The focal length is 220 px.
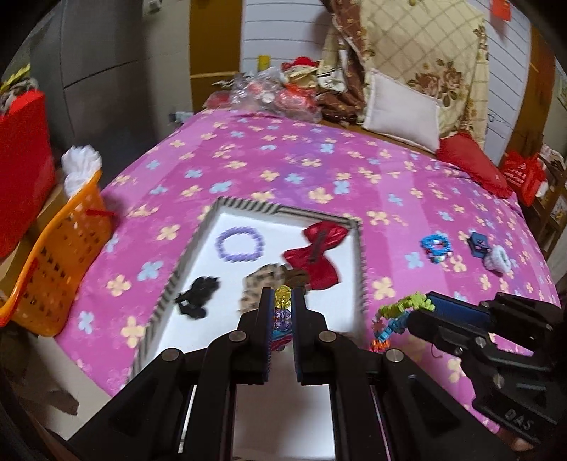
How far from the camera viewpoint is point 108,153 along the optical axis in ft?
2.664

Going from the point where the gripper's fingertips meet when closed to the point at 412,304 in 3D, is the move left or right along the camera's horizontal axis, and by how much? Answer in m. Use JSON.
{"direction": "right", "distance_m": 0.083}

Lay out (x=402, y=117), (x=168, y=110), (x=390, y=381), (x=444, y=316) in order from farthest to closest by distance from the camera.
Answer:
(x=168, y=110) → (x=402, y=117) → (x=444, y=316) → (x=390, y=381)

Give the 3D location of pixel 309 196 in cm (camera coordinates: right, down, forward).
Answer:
(4.7, -7.6, 39.7)

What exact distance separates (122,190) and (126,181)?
0.122ft

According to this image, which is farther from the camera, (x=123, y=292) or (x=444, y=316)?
(x=123, y=292)

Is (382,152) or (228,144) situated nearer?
(228,144)

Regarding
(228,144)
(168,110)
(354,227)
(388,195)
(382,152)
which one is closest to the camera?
(354,227)

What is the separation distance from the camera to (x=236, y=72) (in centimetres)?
92.9

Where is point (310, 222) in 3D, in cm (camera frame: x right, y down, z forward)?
(4.2, -2.4, 33.2)

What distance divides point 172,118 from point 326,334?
1678mm

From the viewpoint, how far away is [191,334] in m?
0.218

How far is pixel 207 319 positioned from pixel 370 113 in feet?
3.280

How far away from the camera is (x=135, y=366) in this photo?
156mm

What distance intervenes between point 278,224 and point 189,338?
21.3 centimetres

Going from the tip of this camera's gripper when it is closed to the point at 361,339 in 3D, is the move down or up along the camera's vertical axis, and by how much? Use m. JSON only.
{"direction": "down", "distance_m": 0.073}

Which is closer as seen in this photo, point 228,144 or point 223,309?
point 223,309

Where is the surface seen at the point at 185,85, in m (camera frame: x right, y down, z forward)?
(-0.636, -0.983, 1.042)

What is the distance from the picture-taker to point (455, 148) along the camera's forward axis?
69.3cm

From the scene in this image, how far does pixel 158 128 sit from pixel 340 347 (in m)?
1.778

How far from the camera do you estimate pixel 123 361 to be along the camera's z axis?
0.588 ft

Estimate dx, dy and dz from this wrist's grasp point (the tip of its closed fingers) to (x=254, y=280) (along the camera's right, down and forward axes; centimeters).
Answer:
(-2.9, 0.8, 8.6)

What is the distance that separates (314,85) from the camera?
82.4 centimetres

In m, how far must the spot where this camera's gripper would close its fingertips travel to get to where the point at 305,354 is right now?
0.059

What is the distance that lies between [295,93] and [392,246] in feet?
2.608

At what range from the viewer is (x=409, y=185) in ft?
1.563

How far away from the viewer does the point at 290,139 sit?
58.3cm
